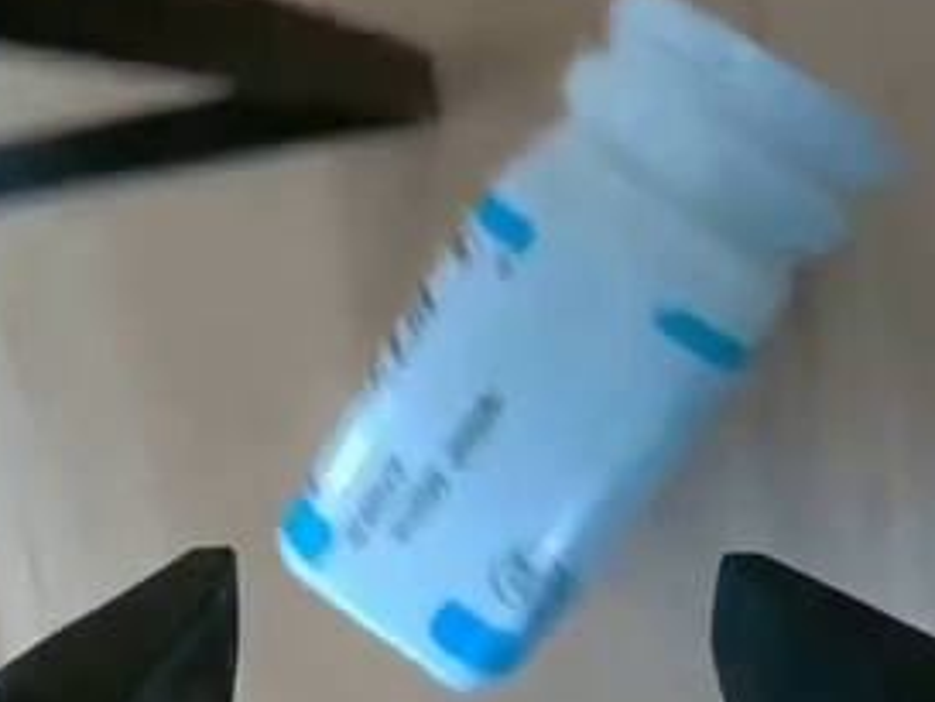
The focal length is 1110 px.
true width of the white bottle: 35 mm
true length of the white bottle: 80 mm
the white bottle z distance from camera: 123 mm
